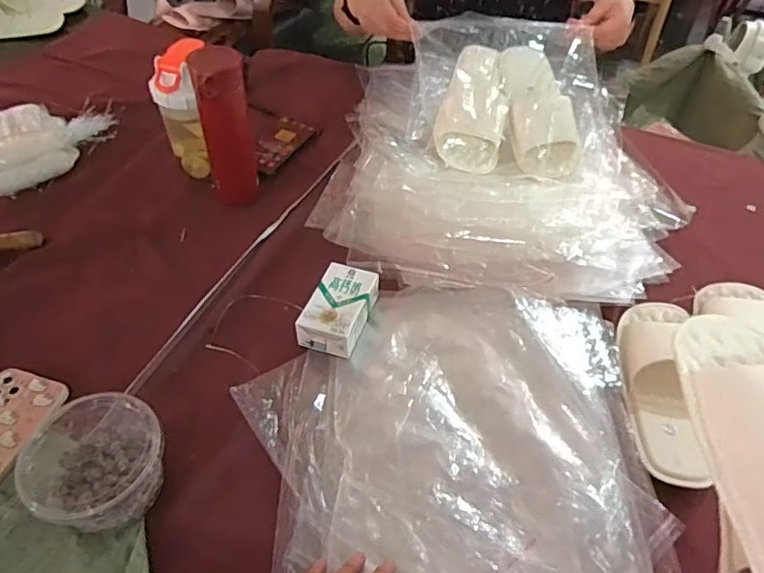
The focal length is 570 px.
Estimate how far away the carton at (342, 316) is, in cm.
69.2
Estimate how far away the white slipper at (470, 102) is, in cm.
82.3
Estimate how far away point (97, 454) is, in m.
0.480
